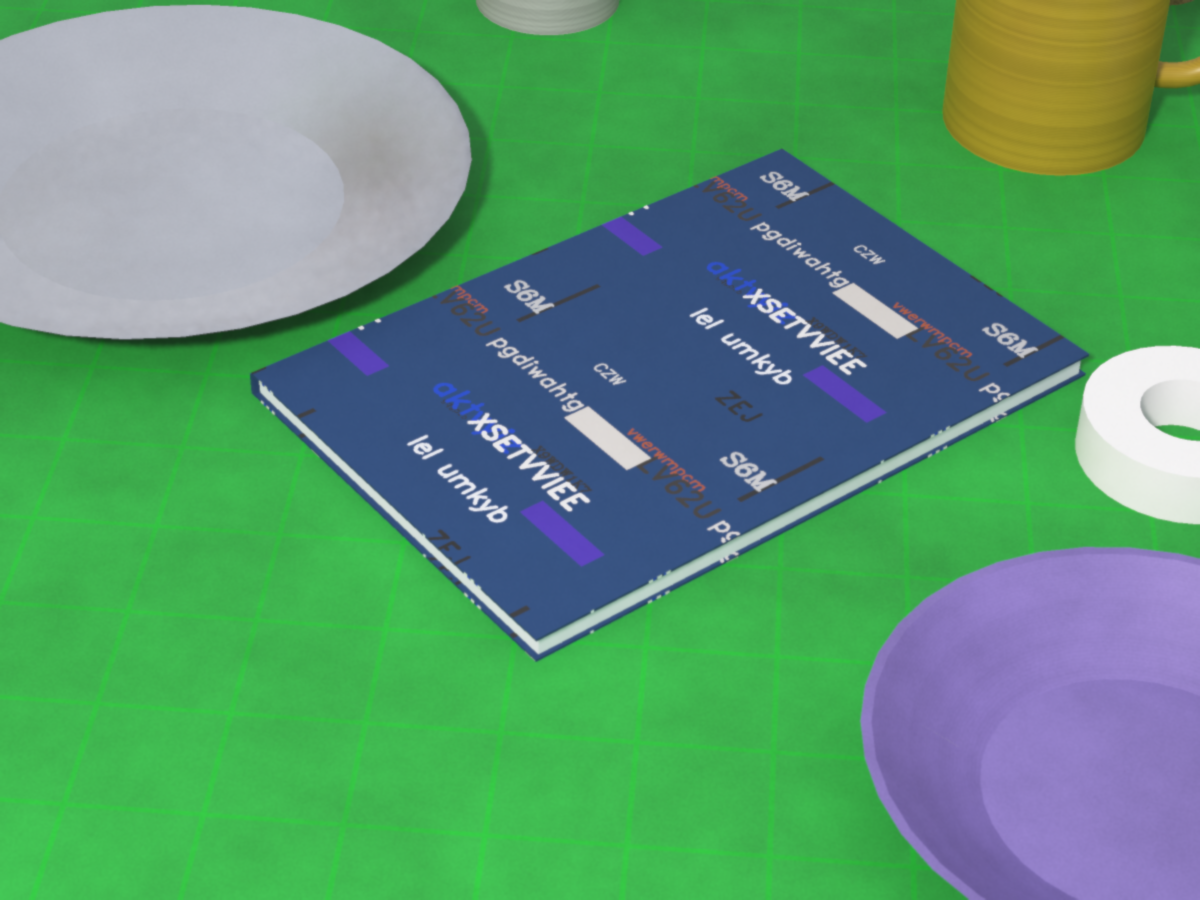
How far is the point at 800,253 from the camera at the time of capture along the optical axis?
0.876 metres

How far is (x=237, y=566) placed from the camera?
75.8 centimetres

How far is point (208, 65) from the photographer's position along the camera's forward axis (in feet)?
3.159

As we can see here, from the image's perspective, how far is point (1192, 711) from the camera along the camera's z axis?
712 mm

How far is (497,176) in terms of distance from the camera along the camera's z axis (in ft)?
3.042

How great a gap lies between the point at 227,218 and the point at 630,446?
0.644 ft

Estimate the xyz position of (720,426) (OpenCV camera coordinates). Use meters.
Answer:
(0.039, -0.008, 0.800)

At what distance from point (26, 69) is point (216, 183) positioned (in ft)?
0.322

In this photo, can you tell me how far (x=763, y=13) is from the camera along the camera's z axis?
1025 mm

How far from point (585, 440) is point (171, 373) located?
0.479ft

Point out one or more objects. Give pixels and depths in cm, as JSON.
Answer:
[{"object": "plate", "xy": [211, 169], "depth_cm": 92.0}]

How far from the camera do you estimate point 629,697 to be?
2.353 feet

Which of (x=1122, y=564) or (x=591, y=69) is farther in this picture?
(x=591, y=69)

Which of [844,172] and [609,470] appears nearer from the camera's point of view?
[609,470]

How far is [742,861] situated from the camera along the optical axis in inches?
26.38

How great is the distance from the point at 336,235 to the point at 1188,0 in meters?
0.390

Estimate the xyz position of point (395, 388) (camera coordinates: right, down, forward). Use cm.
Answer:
(-6.7, -2.0, 81.2)
